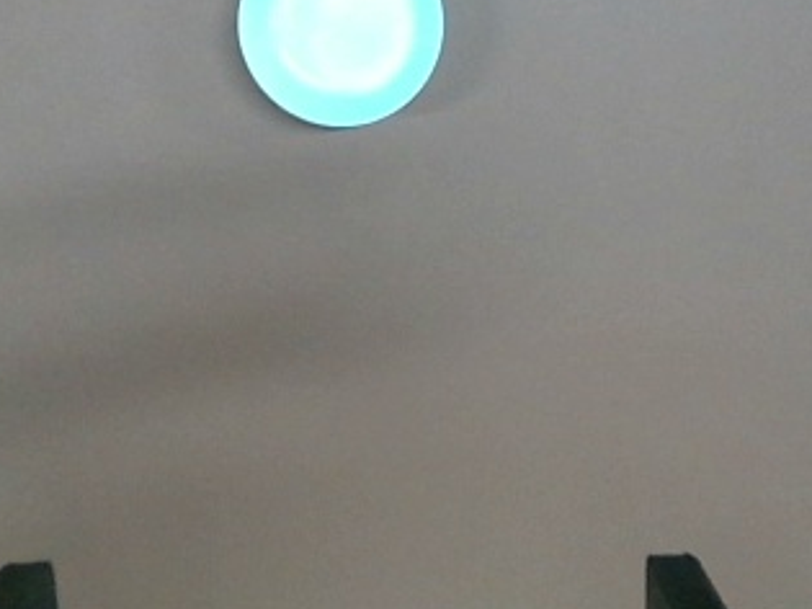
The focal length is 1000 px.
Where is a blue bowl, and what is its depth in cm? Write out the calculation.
Pixel: (336, 24)
Edge pixels: (238, 24), (444, 24)
Apparent span = 444 − 238 = 206 px
True span ≈ 12.4 cm
Depth = focal length × true span ÷ apparent span = 1000 × 12.4 ÷ 206 = 60.2 cm
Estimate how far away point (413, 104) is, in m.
0.642
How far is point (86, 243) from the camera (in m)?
0.653
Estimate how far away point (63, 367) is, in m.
0.671
